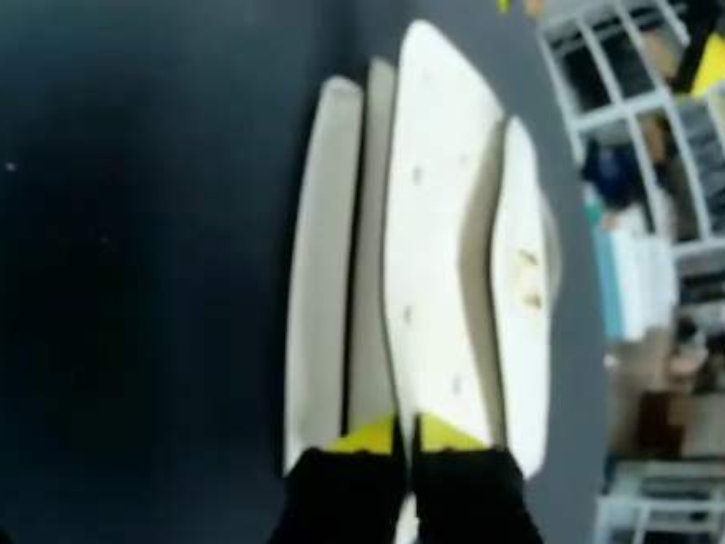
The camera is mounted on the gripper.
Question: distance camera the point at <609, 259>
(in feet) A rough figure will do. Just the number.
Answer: 4

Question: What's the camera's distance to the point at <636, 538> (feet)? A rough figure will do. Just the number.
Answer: 6

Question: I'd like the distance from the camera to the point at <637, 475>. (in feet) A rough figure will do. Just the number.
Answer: 6

